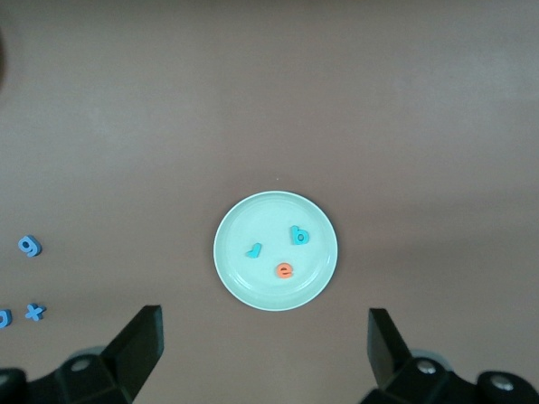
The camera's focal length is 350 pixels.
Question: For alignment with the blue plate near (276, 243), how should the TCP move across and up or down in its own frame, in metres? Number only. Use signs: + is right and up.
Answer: [-0.011, -0.080]

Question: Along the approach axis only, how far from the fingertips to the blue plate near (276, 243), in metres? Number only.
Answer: 0.411

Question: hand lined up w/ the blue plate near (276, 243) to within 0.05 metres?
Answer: No.

